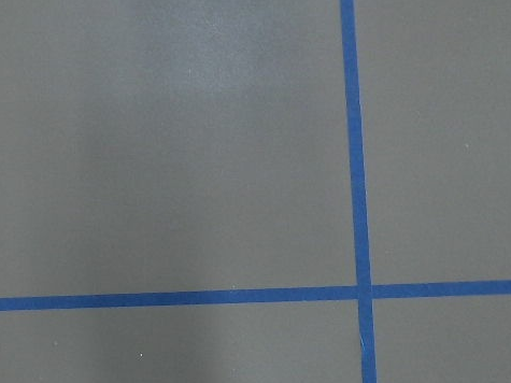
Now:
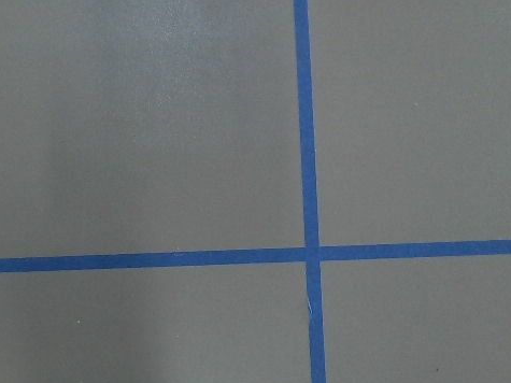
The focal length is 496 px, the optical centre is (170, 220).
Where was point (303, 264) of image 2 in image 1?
[356, 301]
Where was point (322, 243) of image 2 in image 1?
[373, 282]
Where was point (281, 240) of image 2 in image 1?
[333, 279]
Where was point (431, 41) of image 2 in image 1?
[480, 84]
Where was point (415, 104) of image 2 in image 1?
[465, 146]
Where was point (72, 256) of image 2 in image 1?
[135, 294]
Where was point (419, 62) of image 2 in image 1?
[468, 105]
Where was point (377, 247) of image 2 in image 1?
[428, 286]
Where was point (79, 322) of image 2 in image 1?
[142, 355]
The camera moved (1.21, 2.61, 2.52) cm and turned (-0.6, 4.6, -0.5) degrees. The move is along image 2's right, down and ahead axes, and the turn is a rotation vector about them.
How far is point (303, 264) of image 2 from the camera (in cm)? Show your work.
Same point in image 1: (356, 301)
Lens distortion: small
Corrected for the turn = (356, 301) rotated by (0.6, -4.6, 0.5) degrees = (311, 295)
Parallax in y = 295 − 264 = 31 px
Pixels from centre = 295 − 220 = 75 px
Depth = (focal length × move down − pixels from centre × move ahead) ÷ parallax = (496 × 2.61 − 75 × 2.52) ÷ 31 = (1294.56 − 189) ÷ 31 = 1105.56 ÷ 31 = 35.7 cm
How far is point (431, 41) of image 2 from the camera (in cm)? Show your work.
Same point in image 1: (480, 84)
Lens distortion: small
Corrected for the turn = (480, 84) rotated by (0.6, -4.6, 0.5) degrees = (429, 87)
Parallax in y = 87 − 41 = 46 px
Pixels from centre = 87 − 220 = -133 px
Depth = (focal length × move down − pixels from centre × move ahead) ÷ parallax = (496 × 2.61 − (-133) × 2.52) ÷ 46 = (1294.56 − (-335.16)) ÷ 46 = 1629.72 ÷ 46 = 35.4 cm
